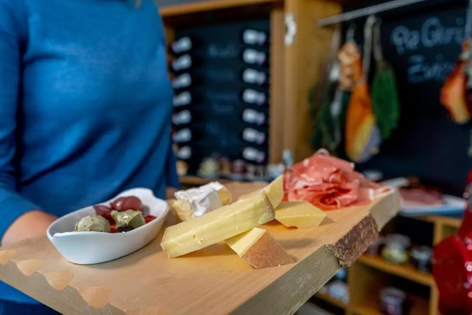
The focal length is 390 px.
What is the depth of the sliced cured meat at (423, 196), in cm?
114.7
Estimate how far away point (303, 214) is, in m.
0.46
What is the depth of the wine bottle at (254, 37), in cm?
148.8
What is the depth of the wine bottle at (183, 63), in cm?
164.4
